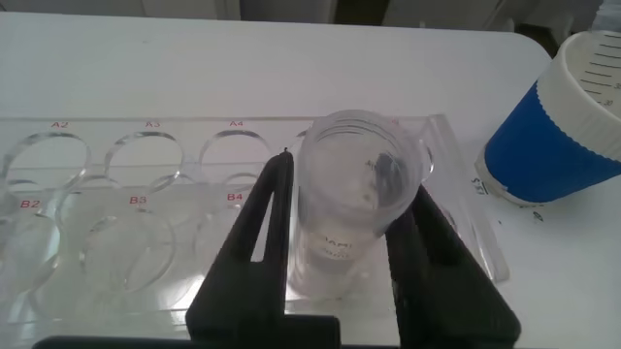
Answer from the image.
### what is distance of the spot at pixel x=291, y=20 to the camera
About 37.6 inches.

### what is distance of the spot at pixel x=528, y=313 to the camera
About 7.1 inches.

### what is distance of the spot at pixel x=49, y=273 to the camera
About 6.0 inches.

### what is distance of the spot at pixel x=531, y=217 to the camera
About 8.3 inches.

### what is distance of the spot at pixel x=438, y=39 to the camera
About 11.5 inches.

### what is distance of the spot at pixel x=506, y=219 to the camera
About 8.2 inches.

